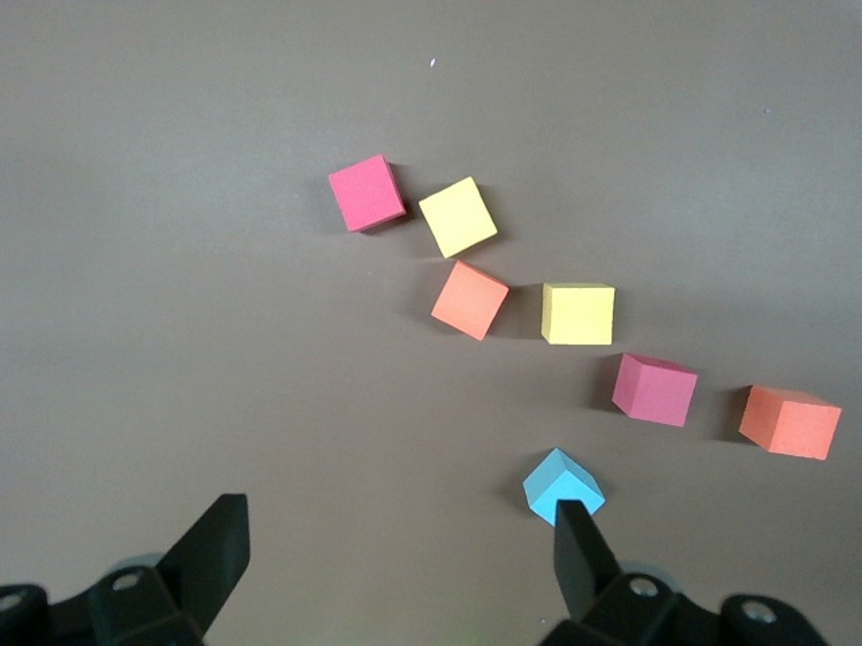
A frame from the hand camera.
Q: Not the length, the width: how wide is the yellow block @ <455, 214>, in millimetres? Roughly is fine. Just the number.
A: 59
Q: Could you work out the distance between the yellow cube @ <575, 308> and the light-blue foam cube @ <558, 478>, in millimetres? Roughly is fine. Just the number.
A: 188
